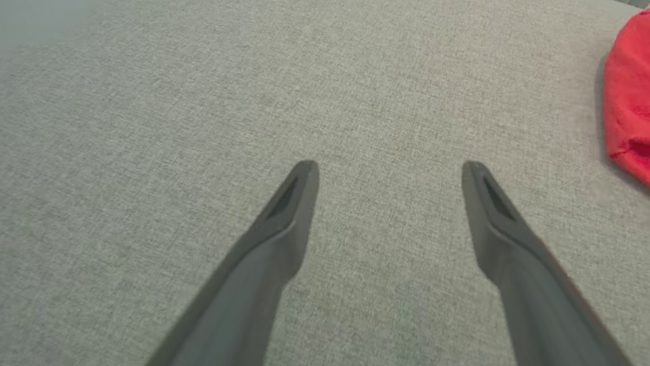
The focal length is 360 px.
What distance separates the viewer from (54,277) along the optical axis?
148 millimetres

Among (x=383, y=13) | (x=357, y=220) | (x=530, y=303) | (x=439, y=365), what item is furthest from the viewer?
(x=383, y=13)

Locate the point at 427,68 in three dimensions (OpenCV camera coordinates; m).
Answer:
(0.063, -0.070, 0.210)

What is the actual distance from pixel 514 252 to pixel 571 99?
177mm

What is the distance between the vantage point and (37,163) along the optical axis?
0.573 ft

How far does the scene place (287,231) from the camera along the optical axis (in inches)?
3.39

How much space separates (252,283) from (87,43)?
0.217m

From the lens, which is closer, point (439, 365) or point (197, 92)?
point (439, 365)

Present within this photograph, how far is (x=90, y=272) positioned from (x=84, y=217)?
2.5cm

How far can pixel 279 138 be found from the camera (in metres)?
0.180

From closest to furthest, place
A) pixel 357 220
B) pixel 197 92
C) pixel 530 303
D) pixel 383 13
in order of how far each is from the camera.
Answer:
pixel 530 303, pixel 357 220, pixel 197 92, pixel 383 13

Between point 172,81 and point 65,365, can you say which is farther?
point 172,81

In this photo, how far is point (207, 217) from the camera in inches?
6.27

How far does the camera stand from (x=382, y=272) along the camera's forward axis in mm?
145

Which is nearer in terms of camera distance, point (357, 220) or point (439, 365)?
point (439, 365)

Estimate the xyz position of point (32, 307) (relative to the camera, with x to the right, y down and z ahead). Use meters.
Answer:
(-0.102, 0.044, 0.142)

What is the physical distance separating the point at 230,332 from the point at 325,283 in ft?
0.257

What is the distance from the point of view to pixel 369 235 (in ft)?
0.502

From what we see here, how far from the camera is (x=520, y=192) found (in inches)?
6.35

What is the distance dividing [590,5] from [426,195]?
0.919ft

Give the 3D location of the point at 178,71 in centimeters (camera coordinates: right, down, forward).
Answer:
(-8.0, -6.2, 20.7)

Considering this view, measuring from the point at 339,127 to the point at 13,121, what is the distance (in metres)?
0.157

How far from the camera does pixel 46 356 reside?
0.133 metres
